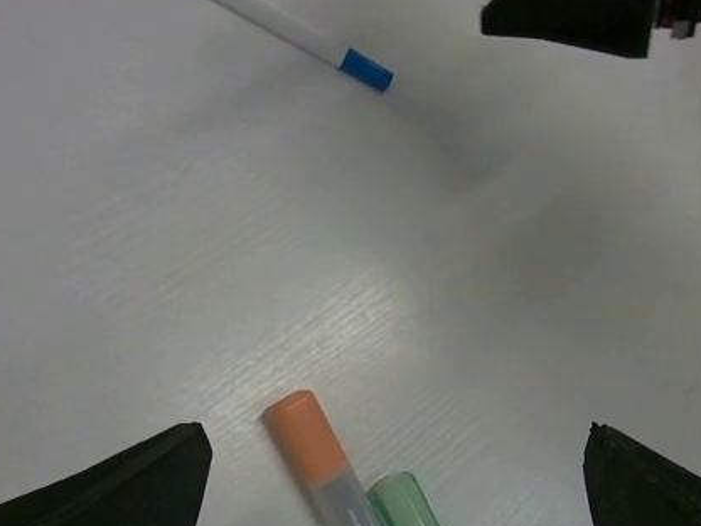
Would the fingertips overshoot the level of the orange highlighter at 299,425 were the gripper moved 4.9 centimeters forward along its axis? Nope
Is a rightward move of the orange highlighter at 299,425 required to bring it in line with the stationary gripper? Yep
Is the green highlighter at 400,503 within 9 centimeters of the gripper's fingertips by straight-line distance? Nope
